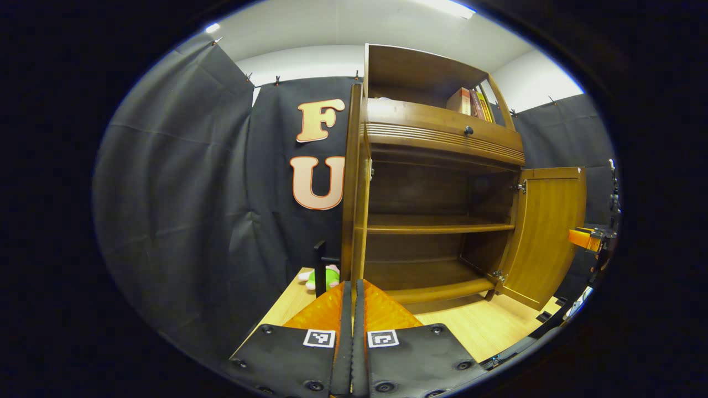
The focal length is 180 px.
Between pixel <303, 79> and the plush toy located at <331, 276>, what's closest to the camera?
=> the plush toy located at <331, 276>
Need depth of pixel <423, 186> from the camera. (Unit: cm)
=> It's about 74.8 centimetres away.
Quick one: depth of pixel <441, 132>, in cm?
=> The depth is 39.9 centimetres.
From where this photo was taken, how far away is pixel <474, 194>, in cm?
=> It's roughly 70.8 centimetres from the lens.
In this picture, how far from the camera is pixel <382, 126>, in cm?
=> 40.2 centimetres, roughly.
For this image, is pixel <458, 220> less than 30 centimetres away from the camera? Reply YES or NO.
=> NO
